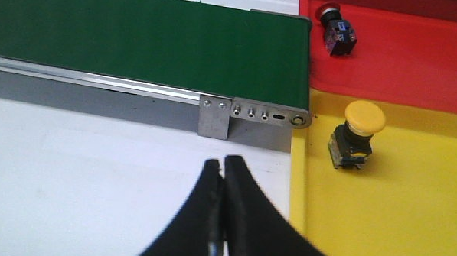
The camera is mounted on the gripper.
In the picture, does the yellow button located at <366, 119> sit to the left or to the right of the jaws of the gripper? right
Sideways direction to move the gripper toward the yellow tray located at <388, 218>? right
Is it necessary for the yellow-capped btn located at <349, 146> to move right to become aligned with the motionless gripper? no
